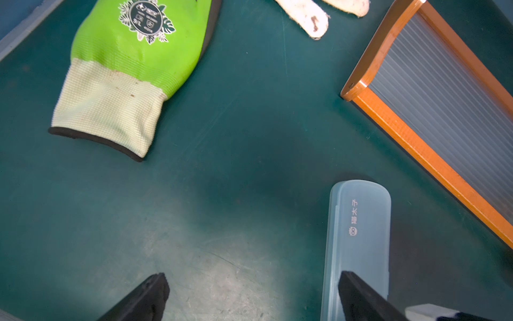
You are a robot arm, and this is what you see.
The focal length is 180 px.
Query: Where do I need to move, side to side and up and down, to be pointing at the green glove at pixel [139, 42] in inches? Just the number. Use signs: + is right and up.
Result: (-4.1, +4.5)
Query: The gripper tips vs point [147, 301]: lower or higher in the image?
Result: higher
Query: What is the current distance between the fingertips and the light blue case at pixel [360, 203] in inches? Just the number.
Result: 6.4
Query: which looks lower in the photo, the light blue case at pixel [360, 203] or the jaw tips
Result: the jaw tips
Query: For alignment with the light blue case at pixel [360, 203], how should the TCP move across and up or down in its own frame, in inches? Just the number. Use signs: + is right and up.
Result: (+4.8, -1.3)
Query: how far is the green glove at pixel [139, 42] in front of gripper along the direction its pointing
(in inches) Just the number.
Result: 5.4
